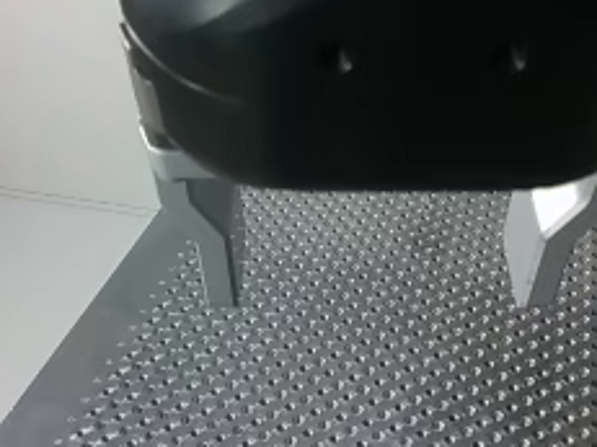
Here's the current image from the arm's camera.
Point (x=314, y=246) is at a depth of 740 mm.
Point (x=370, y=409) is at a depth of 580 mm.
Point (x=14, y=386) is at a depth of 1528 mm.
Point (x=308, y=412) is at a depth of 580 mm.
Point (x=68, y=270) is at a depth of 1797 mm.
